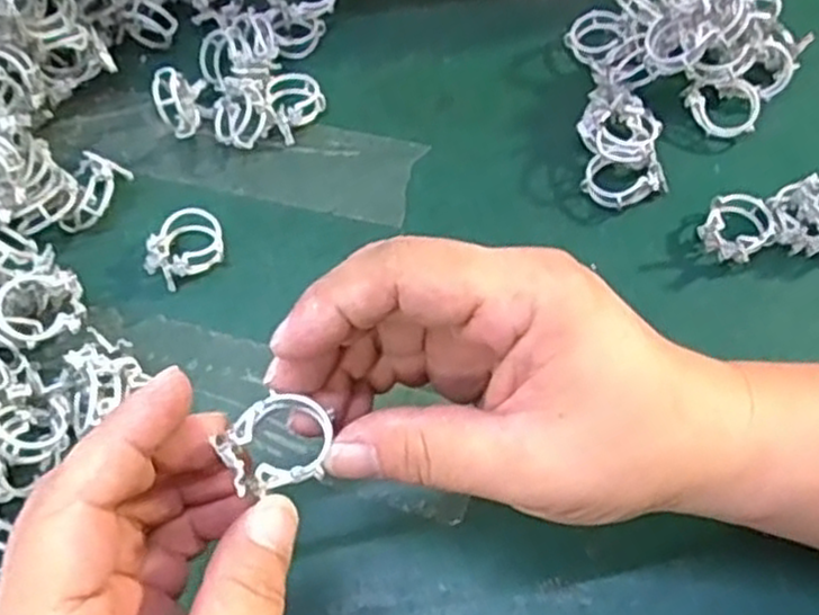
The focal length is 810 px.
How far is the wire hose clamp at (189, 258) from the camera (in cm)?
32.1
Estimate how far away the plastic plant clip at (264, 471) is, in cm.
21.6
